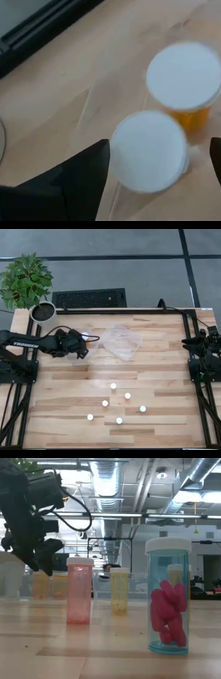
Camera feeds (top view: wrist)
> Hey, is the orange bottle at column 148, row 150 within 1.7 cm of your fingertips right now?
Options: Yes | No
Yes
